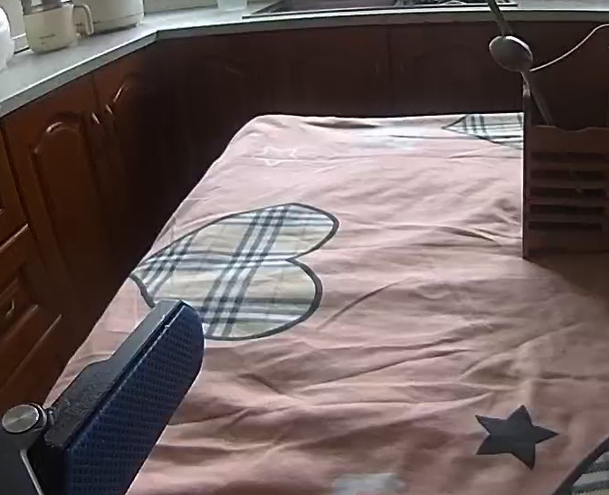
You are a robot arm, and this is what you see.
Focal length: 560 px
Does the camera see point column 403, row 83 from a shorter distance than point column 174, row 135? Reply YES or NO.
YES

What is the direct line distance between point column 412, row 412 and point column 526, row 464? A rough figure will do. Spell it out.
three inches

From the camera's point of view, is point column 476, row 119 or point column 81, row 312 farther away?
point column 81, row 312

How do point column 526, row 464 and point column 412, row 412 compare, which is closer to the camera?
point column 526, row 464

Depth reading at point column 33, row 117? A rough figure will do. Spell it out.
forty-three inches

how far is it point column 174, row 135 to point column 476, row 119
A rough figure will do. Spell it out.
forty-seven inches

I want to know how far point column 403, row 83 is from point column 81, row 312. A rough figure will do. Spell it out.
forty-one inches

